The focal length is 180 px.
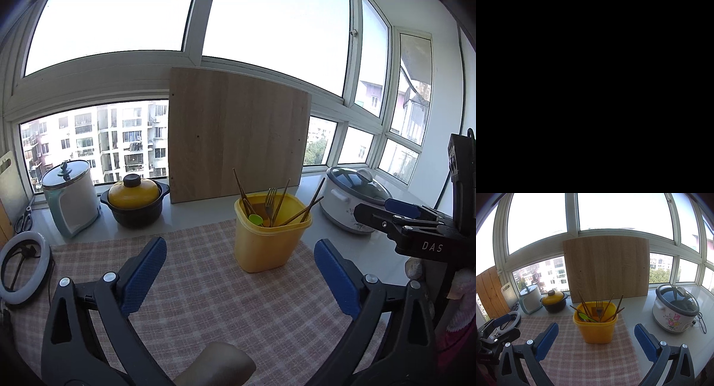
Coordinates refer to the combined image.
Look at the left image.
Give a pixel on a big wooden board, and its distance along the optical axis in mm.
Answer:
[238,136], 574 mm

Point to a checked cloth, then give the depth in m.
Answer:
[208, 297], 0.300 m

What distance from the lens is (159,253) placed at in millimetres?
102

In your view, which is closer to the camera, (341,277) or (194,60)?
(341,277)

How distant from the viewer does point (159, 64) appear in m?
0.39

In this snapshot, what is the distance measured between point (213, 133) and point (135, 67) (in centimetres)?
31.5

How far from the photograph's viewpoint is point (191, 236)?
43.9 centimetres

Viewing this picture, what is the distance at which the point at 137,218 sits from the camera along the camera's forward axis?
40.2 centimetres

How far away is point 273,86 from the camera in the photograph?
55.7cm

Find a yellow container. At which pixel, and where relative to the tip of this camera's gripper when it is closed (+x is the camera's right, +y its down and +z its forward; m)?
(267,246), offset (0.054, 0.071, 0.187)

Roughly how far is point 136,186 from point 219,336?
1.260ft

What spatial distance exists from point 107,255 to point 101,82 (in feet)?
1.48

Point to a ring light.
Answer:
[24,268]

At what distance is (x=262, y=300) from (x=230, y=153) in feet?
1.43

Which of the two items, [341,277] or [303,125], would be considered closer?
[341,277]

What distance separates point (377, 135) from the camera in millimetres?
1255

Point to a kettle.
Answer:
(71, 196)

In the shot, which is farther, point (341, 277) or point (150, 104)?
point (150, 104)

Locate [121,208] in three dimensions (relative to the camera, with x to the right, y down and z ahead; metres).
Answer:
(-0.280, 0.049, 0.377)

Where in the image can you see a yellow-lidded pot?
(134, 199)

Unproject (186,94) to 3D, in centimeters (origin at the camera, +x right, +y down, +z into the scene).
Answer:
(-14.4, -25.9, 44.7)

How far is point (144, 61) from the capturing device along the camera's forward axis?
37.1 cm

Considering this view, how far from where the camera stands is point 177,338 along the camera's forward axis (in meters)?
0.21
